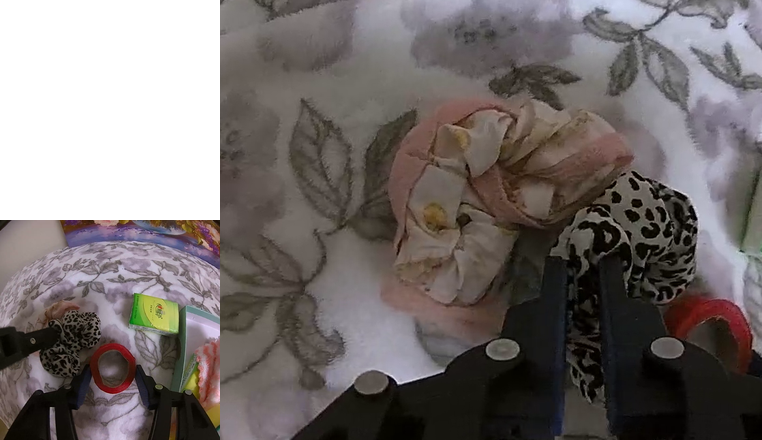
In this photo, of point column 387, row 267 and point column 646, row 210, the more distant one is point column 387, row 267.
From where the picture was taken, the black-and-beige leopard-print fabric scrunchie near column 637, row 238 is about 12.5 cm away.
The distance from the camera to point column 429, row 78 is 16.7 cm.
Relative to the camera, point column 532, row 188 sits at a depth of 14.4 cm.
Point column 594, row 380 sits 11.9 cm from the camera.
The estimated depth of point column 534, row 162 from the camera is 14.1 cm.
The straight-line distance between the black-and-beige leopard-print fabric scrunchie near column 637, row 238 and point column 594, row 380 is 4.6 cm.
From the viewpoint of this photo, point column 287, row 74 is 15.9 cm away.
